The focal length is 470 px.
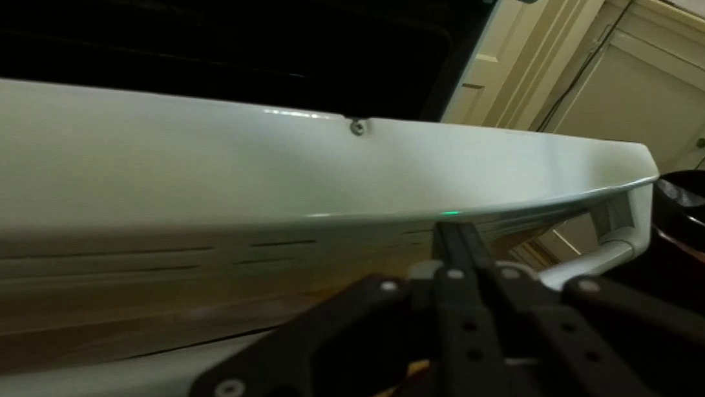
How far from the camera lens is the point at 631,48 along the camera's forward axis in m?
1.40

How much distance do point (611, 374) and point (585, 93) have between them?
65.51 inches

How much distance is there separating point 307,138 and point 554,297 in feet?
0.37

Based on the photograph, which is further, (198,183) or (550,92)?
(550,92)

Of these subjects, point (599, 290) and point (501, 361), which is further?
point (599, 290)

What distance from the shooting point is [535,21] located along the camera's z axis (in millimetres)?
1508

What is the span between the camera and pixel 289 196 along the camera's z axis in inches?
7.06

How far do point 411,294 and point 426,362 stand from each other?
0.064 ft

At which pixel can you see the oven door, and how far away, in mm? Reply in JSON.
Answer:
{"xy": [240, 162], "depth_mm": 173}

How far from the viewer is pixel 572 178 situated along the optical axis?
0.29 m

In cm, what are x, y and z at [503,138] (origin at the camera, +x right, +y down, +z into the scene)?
(8.5, -3.4, 26.6)

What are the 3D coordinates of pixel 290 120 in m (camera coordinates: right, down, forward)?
(-0.025, -0.031, 0.190)

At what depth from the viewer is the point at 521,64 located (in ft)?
5.19

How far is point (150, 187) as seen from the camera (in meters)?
0.15

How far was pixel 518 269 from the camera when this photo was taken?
12.8 cm

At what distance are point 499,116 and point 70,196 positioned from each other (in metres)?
1.68

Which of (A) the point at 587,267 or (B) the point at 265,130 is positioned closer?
(B) the point at 265,130

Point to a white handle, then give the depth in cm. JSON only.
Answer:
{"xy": [109, 379], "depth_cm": 13.7}

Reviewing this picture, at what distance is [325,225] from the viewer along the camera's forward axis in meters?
0.19
